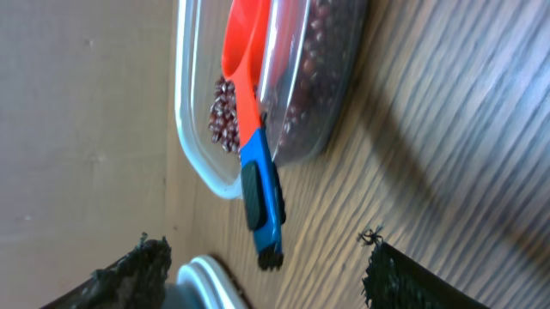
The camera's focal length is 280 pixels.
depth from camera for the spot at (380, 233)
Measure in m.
About 0.165 m from the camera.
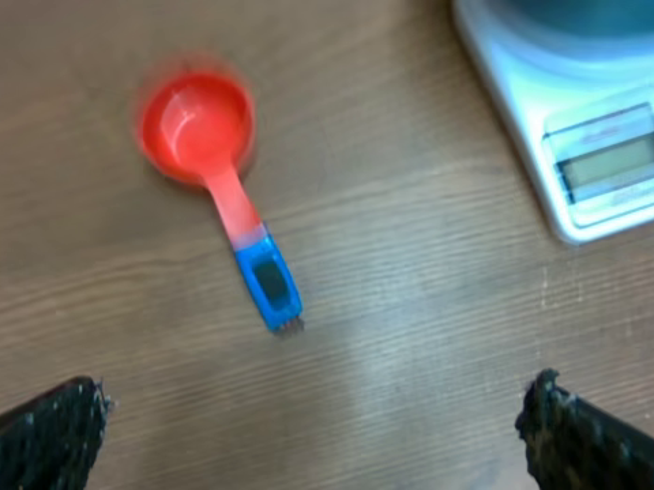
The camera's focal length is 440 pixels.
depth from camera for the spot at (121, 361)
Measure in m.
About 0.239 m from the camera.
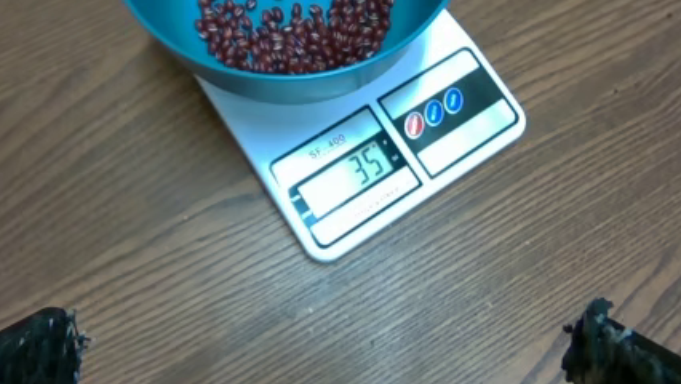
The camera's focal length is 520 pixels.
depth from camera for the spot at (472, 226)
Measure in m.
About 0.304 m from the camera.
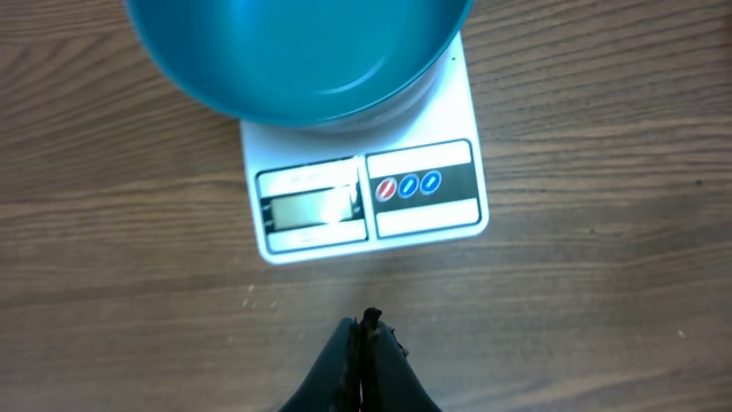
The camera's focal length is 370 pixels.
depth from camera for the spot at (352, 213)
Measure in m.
About 0.241 m from the camera.
